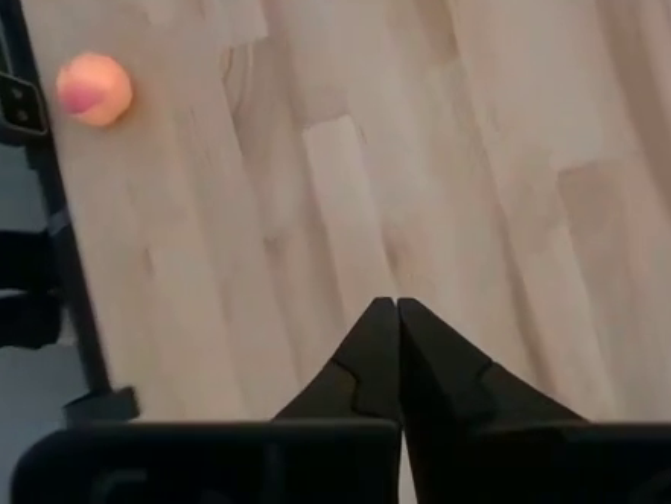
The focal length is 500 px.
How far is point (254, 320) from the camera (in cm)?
39.2
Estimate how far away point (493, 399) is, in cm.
6.4
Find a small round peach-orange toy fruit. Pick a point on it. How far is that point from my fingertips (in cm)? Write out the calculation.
Where the fingertips would meet: at (402, 318), depth: about 10.9 cm
Small round peach-orange toy fruit: at (93, 84), depth: about 36.2 cm
Forward = object depth - fingertip depth = 36.2 - 10.9 = 25.3 cm
Right of the fingertips: about -20.3 cm
Down from the fingertips: about -12.9 cm
Total distance = sqrt(forward^2 + right^2 + down^2) = sqrt(25.3^2 + (-20.3)^2 + (-12.9)^2) = 34.9 cm
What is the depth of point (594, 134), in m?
0.379
